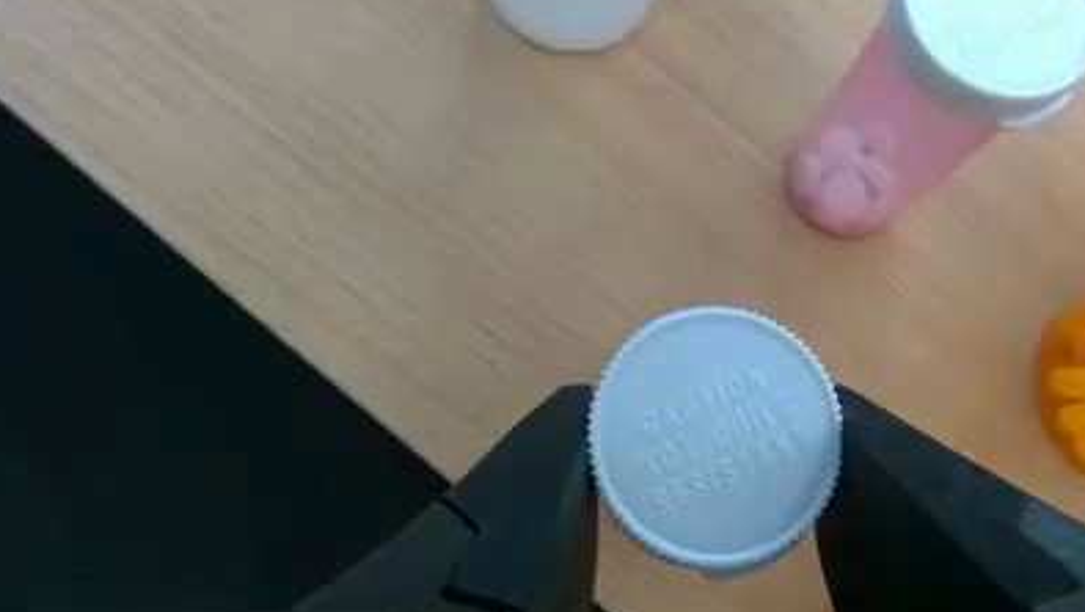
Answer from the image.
The distance between the lens and the cap at (714, 412) is ninety-two millimetres.
The real-world width of the cap at (714, 412) is close to twenty-six millimetres.
